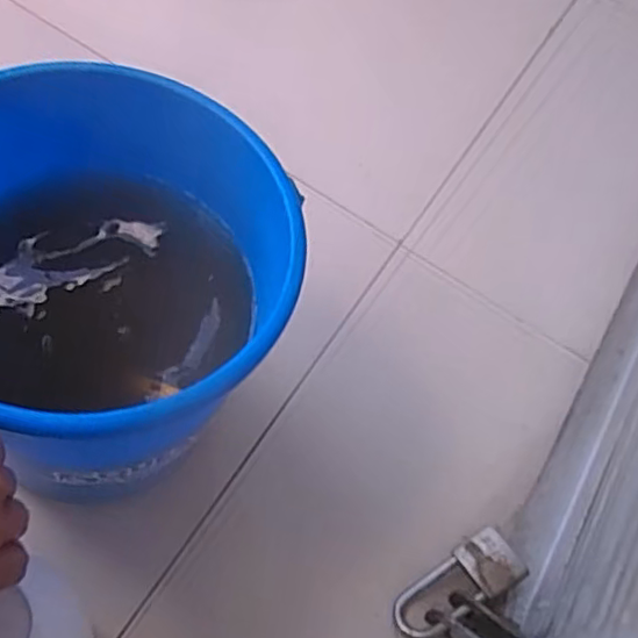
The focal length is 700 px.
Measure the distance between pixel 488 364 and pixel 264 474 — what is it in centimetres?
26.5

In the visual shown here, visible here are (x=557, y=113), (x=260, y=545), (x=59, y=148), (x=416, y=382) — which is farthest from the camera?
(x=557, y=113)

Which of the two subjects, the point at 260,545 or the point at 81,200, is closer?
the point at 81,200

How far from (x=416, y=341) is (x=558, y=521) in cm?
21.7

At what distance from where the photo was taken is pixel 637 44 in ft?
3.804

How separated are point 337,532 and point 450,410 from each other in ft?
0.574

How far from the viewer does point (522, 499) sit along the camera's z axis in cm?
67.6

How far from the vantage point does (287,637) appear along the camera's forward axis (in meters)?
0.569

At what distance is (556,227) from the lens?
118.9 cm

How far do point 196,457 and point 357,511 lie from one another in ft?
0.498

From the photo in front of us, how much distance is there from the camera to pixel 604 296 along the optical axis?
1221mm

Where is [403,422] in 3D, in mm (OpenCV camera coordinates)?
(80, 102, 701)

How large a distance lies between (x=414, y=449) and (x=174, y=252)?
0.994ft

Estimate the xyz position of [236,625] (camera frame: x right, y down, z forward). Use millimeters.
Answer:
(-68, 251, 563)

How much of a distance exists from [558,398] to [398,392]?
0.159 m

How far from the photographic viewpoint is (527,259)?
1200 millimetres

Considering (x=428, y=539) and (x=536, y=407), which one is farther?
(x=536, y=407)

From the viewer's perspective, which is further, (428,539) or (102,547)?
(428,539)

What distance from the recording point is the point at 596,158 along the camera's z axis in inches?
46.12

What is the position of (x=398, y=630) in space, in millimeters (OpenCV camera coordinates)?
(63, 256, 584)

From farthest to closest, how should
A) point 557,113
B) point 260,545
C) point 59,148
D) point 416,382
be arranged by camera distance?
point 557,113, point 416,382, point 260,545, point 59,148

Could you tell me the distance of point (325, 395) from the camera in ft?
2.277

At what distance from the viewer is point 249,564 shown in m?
0.589
